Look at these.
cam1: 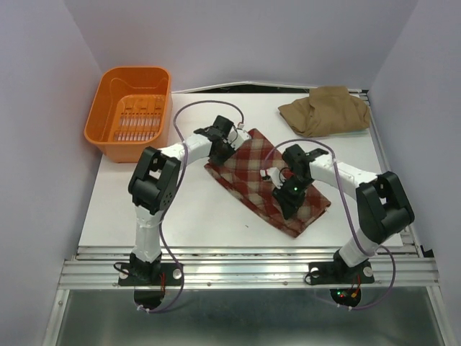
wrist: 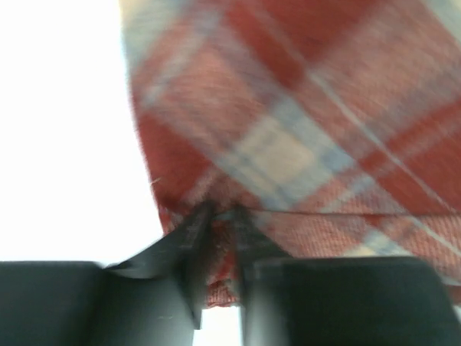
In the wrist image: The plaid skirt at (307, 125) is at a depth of 121 mm.
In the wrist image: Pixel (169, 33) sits 121 mm from the camera.
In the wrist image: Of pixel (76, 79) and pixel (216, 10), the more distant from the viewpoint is pixel (76, 79).
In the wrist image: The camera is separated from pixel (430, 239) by 130 mm.
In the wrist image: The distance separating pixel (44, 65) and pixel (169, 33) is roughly 65 mm.
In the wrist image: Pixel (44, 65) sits 140 mm from the camera.
